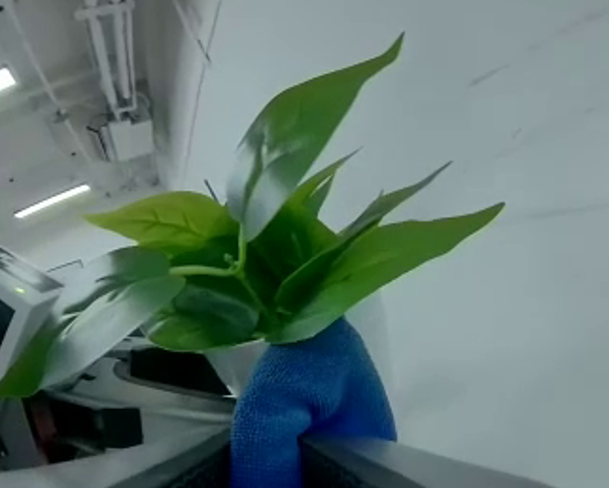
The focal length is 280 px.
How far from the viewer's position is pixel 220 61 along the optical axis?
1504 millimetres

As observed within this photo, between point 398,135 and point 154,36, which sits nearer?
point 398,135

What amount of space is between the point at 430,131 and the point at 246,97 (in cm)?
105.4

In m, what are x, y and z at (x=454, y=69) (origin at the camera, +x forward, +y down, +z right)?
(0.569, -0.394, 0.336)

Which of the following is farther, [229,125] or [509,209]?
[229,125]

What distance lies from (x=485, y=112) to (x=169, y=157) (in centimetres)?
427.2

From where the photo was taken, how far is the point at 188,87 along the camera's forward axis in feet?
7.02

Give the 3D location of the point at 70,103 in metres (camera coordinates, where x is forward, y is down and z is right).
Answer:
(2.612, -1.739, -2.654)

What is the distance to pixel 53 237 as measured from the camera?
175.83 inches

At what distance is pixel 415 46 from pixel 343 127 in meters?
0.36

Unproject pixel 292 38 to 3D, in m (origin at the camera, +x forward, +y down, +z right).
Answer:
(0.963, -0.760, -0.033)

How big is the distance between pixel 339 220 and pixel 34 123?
411.8 cm

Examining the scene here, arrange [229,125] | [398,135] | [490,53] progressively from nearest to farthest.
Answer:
[490,53] < [398,135] < [229,125]

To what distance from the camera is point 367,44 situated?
2.386ft

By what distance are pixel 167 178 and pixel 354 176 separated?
15.579ft

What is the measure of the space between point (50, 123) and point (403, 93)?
4344 mm

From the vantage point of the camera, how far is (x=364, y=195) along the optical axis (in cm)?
97.4

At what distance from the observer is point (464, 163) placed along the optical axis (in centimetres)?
64.0

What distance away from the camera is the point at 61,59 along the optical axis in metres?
2.28

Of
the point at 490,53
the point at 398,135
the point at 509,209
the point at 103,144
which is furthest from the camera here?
the point at 103,144

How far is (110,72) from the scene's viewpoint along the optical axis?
202.5 cm

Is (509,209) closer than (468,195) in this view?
Yes

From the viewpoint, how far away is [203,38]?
1.57m
